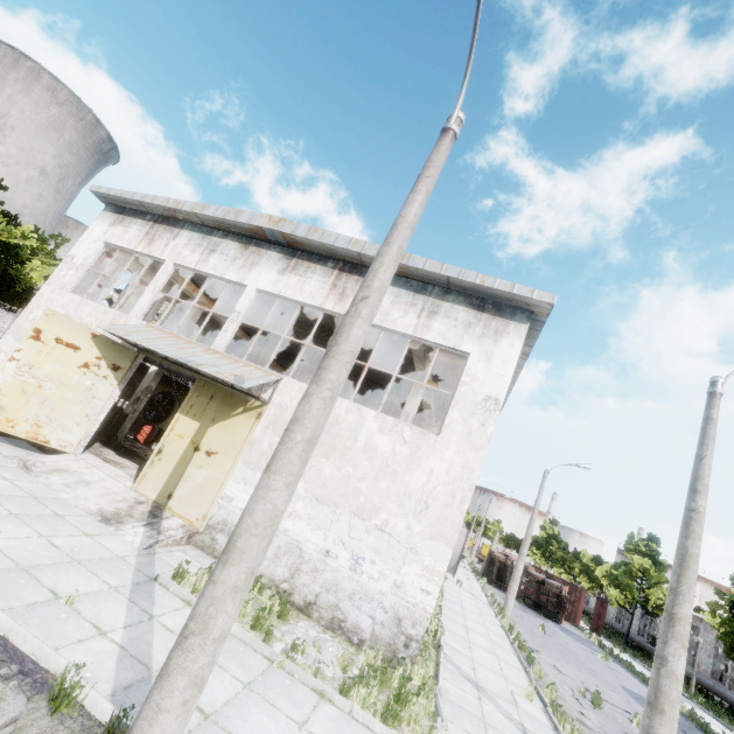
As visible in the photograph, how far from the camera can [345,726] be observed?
581 centimetres

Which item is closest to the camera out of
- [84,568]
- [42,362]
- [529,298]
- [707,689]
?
[84,568]

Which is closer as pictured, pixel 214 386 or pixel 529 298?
pixel 529 298

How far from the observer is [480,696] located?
30.2 ft

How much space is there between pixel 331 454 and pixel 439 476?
9.93 feet

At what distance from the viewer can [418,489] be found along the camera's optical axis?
385 inches

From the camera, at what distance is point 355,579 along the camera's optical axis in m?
9.27

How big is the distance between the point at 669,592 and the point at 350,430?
7827 mm

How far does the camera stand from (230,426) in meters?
11.5

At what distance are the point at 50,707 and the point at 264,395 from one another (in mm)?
8230

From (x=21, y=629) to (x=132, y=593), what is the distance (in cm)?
231

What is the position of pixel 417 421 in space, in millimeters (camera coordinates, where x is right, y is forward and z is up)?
(4380, 32534, -4777)

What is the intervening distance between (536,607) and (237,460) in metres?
31.1

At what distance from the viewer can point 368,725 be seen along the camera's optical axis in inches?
237

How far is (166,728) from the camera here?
3.34m

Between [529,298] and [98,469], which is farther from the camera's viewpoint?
[98,469]

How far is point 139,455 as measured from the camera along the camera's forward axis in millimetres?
17140

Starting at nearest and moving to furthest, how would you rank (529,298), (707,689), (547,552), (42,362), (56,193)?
(529,298) → (42,362) → (707,689) → (547,552) → (56,193)

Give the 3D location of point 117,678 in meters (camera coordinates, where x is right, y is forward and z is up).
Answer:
(-3.17, 4.73, -3.96)

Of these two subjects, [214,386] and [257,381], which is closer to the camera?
[257,381]

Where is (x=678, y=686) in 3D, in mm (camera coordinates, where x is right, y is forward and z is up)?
(5754, 6858, -5902)

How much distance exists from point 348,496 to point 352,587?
7.02ft

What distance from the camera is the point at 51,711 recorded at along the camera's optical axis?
382 cm
